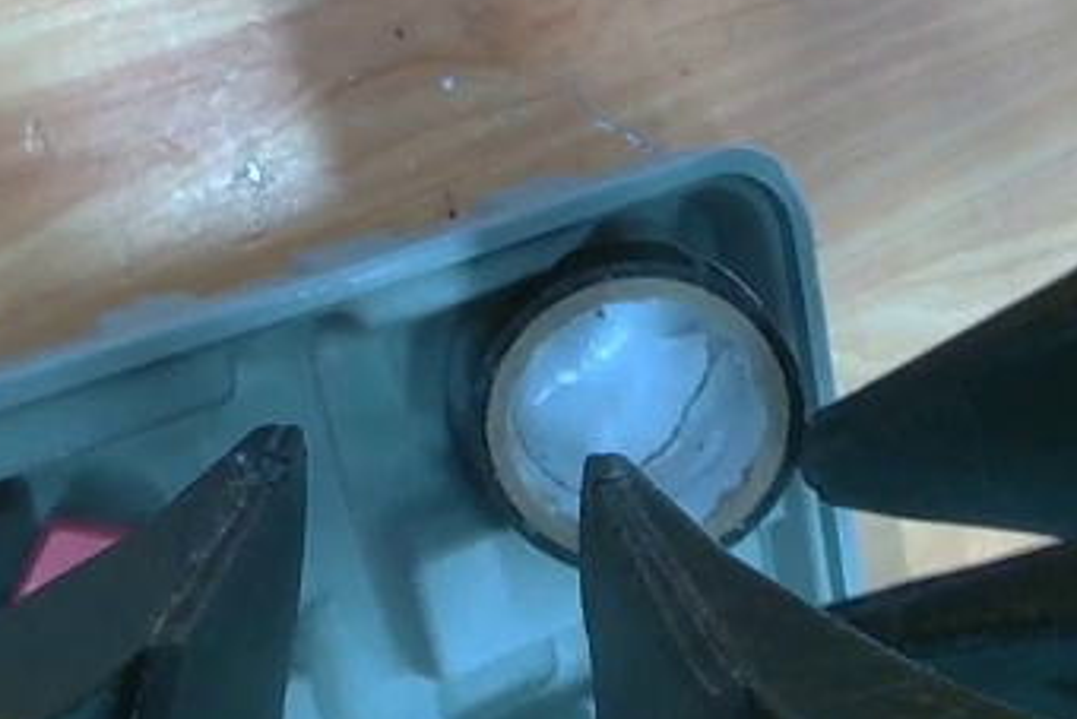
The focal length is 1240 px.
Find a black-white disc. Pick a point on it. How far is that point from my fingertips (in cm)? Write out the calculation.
Where the fingertips would meet: at (437, 469), depth ~ 14.9 cm
Black-white disc: at (638, 400), depth ~ 16.5 cm
Forward = object depth - fingertip depth = 16.5 - 14.9 = 1.6 cm
Right of the fingertips ~ 2.7 cm
Down from the fingertips ~ -0.7 cm
Straight-line distance = sqrt(forward**2 + right**2 + down**2) = sqrt(1.6**2 + 2.7**2 + (-0.7)**2) = 3.2 cm
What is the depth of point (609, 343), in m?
0.16
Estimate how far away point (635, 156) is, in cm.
18.3
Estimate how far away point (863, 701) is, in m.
0.07
